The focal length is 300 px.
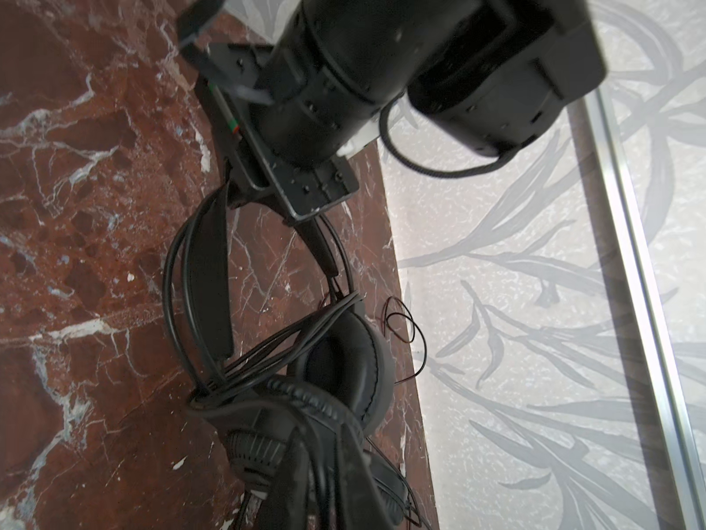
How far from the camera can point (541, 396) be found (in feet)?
1.993

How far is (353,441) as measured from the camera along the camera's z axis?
8.3 cm

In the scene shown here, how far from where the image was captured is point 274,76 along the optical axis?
146 mm

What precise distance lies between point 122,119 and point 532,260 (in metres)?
0.673

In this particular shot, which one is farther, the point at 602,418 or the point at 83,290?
the point at 602,418

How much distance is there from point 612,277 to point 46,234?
755 millimetres

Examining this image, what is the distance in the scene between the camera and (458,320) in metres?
0.685

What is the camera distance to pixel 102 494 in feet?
0.680

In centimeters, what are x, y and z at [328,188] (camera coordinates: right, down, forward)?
(-1.7, -4.5, 18.8)

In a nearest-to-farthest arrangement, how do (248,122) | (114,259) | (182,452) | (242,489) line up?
(248,122)
(114,259)
(182,452)
(242,489)

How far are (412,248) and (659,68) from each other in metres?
0.466

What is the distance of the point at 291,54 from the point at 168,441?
0.990ft

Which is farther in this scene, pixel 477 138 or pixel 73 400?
pixel 73 400

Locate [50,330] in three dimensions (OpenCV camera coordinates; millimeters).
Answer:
(-227, 46, 198)

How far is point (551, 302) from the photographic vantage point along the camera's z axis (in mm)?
601

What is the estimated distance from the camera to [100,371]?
219mm

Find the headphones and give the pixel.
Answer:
[338, 366]

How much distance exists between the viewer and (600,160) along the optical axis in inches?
20.98
